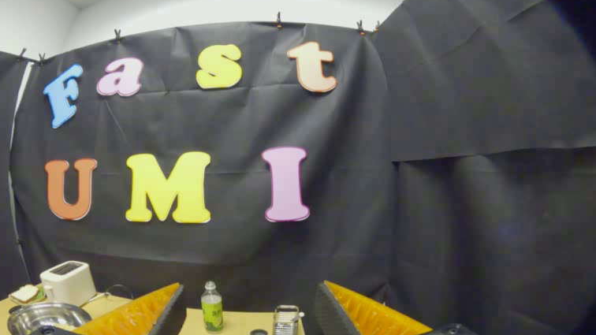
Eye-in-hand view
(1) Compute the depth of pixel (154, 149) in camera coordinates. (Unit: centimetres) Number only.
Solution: 88.6
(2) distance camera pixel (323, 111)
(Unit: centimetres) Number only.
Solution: 97.0
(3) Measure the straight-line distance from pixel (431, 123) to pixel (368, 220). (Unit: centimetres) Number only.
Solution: 47.9
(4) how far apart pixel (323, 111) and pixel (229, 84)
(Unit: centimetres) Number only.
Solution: 40.0
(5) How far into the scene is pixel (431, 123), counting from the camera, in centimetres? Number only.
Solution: 76.3
